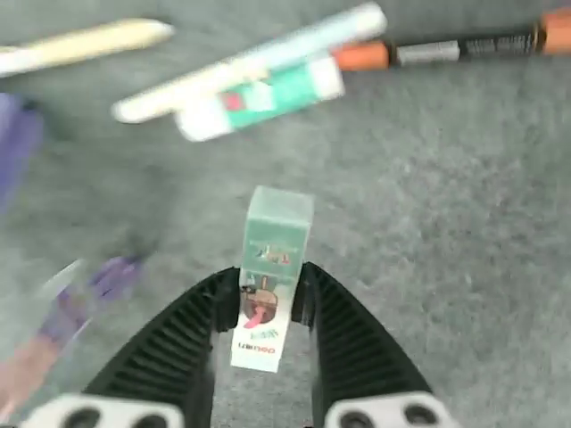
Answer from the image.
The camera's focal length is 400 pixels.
Input: Is a marker in the frame? Write 1 for yes and 0 for no.
Output: 1
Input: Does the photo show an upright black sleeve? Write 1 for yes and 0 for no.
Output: 0
Input: What's the distance between the stick at pixel column 260, row 100 and the surface at column 550, row 151? Reply in plain English.
Output: Straight line: 16 cm.
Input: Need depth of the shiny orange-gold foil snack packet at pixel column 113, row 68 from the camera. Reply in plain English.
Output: I can't find the shiny orange-gold foil snack packet in this picture.
